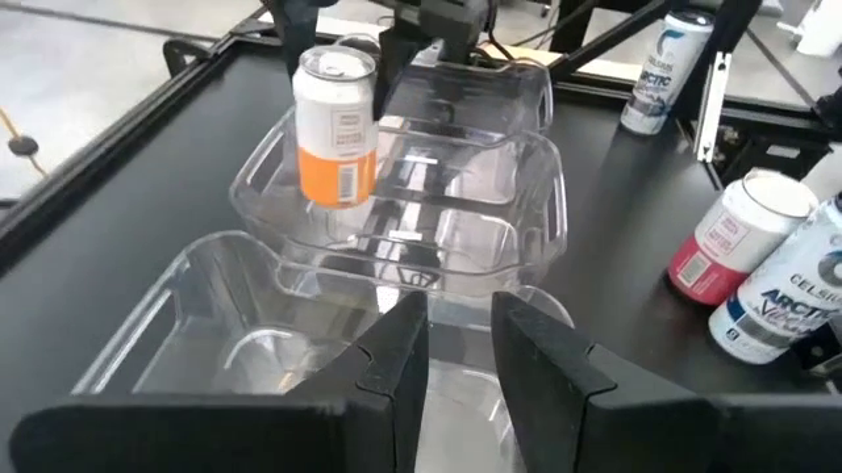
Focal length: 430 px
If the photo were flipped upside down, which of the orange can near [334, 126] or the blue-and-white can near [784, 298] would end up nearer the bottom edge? the orange can
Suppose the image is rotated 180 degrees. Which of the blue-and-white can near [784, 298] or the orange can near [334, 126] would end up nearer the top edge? the blue-and-white can
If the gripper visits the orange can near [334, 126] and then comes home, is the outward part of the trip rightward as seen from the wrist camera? no
